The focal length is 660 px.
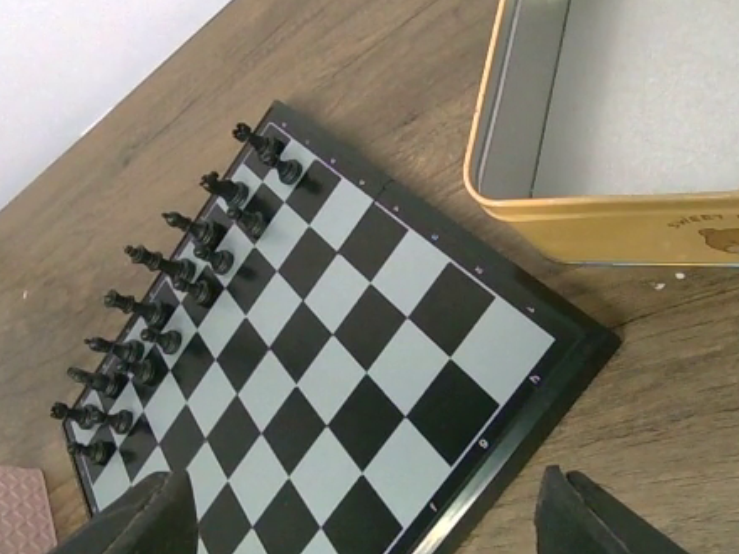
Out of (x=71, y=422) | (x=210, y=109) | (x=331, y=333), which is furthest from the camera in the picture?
(x=210, y=109)

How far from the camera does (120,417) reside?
41.0 cm

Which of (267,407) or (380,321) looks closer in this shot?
(380,321)

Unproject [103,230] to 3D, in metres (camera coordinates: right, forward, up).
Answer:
(-0.235, 0.573, 0.041)

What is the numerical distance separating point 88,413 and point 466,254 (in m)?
0.291

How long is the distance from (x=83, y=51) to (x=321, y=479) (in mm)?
525

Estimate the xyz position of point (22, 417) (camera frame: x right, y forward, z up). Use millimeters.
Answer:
(-296, 550, -120)

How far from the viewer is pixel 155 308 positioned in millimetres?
426

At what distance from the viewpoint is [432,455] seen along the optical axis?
26.4cm

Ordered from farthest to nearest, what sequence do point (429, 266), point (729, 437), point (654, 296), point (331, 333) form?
1. point (331, 333)
2. point (429, 266)
3. point (654, 296)
4. point (729, 437)

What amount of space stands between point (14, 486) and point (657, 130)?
18.58 inches

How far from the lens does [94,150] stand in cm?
65.0

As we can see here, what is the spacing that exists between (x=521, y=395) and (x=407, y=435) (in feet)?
0.175

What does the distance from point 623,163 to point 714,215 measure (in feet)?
0.245

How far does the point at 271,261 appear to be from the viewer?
375 mm

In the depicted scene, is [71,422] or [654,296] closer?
[654,296]

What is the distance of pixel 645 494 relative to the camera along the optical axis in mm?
225

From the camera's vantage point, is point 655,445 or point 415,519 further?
point 415,519

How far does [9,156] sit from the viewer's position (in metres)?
0.741

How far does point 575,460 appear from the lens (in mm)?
244

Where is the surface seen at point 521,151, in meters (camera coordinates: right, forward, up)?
(0.065, 0.280, 0.053)

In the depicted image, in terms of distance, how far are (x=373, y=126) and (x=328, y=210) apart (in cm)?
6.3

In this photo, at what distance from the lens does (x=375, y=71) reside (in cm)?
40.0
